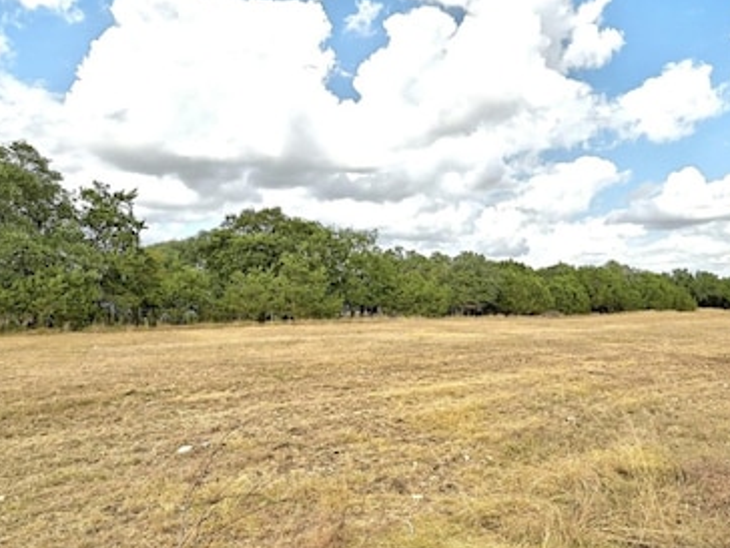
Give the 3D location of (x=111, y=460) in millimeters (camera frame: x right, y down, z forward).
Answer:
(-2538, 1918, 6199)

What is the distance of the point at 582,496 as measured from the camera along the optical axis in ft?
14.8

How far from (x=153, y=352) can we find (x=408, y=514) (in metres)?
14.5

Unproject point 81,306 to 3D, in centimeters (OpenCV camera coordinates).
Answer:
(-1274, 153, 2805)

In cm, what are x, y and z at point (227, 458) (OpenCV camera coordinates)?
(-138, 192, 613)

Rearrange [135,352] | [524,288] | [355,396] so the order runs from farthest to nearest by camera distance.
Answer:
1. [524,288]
2. [135,352]
3. [355,396]

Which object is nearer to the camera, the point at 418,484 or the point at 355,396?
the point at 418,484

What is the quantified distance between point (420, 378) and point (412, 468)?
6.07 m

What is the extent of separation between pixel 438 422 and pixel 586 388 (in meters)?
3.87

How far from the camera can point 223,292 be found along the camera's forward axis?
39.6 m

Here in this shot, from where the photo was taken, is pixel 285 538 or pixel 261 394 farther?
pixel 261 394

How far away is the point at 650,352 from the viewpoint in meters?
16.5

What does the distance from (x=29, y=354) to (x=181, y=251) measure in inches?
1238

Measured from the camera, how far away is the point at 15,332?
87.9 feet

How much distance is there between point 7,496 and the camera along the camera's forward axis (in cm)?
521

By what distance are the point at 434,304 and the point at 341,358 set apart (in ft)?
111

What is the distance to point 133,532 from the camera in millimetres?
4313

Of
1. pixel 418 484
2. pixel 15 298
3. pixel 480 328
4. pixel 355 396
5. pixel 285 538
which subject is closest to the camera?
pixel 285 538

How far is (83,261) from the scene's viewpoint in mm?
28787

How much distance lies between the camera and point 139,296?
32.1m

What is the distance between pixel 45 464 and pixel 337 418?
3369 mm

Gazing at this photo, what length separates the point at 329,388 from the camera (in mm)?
10556

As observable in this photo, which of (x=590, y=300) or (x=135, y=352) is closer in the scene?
(x=135, y=352)
